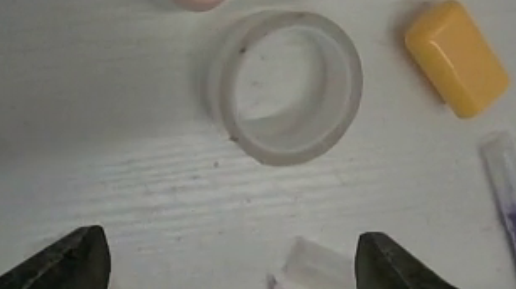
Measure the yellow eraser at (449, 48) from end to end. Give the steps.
Physical span: about 4.2 cm
Edge pixels: (423, 11), (489, 105)
Span in the image = sqrt((489 - 423)^2 + (105 - 11)^2) = 115 px
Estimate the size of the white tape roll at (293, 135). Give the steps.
Physical span: about 5.6 cm
Edge pixels: (207, 89), (362, 89)
Span in the image = 362 - 207 = 155 px
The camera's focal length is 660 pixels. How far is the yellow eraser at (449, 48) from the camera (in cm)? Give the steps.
Depth = focal length * physical span / span in the image = 660 * 4.2 / 115 = 24.1 cm
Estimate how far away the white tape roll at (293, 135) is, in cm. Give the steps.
Depth = focal length * physical span / span in the image = 660 * 5.6 / 155 = 23.8 cm
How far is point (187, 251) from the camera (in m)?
0.241
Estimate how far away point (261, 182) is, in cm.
24.2
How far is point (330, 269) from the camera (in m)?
0.260
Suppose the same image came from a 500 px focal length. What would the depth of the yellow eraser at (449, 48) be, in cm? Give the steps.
Depth = focal length * physical span / span in the image = 500 * 4.2 / 115 = 18.3 cm
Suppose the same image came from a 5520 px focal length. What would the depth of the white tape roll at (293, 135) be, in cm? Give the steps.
Depth = focal length * physical span / span in the image = 5520 * 5.6 / 155 = 199.4 cm
